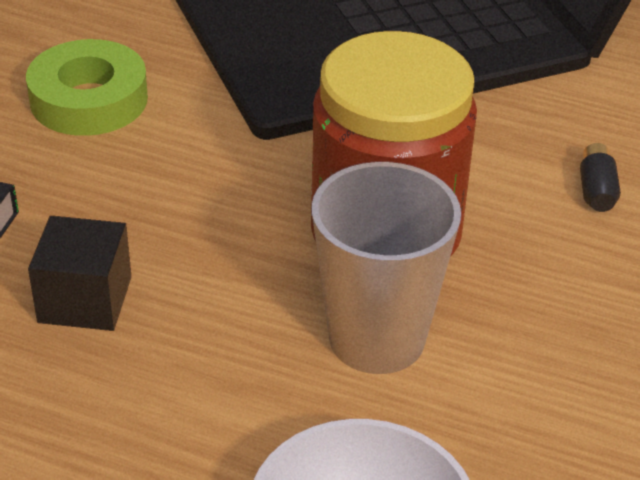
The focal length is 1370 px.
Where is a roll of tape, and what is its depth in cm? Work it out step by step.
Pixel: (87, 104)
Opposite edges: (28, 93), (146, 81)
Size in pixels = sqrt((146 - 28)**2 + (93 - 81)**2) = 119 px
Actual size ~ 6.6 cm
Distance = focal length * actual size / size in pixels = 1370 * 6.6 / 119 = 76.0 cm
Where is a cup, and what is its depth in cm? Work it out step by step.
Pixel: (375, 287)
Opposite edges: (343, 362), (399, 164)
Size in pixels = sqrt((399 - 343)**2 + (362 - 164)**2) = 206 px
Actual size ~ 9.7 cm
Distance = focal length * actual size / size in pixels = 1370 * 9.7 / 206 = 64.5 cm
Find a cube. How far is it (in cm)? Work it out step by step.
Pixel: (80, 273)
Opposite edges: (74, 326), (85, 219)
Size in pixels = sqrt((85 - 74)**2 + (326 - 219)**2) = 108 px
Actual size ~ 5.1 cm
Distance = focal length * actual size / size in pixels = 1370 * 5.1 / 108 = 64.7 cm
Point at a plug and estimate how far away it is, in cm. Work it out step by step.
Pixel: (599, 178)
Opposite edges: (581, 180), (617, 174)
Size in pixels = sqrt((617 - 581)**2 + (180 - 174)**2) = 36 px
Actual size ~ 1.9 cm
Distance = focal length * actual size / size in pixels = 1370 * 1.9 / 36 = 72.3 cm
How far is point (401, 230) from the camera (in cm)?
64.4
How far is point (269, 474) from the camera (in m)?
0.566
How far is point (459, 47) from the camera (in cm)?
81.9
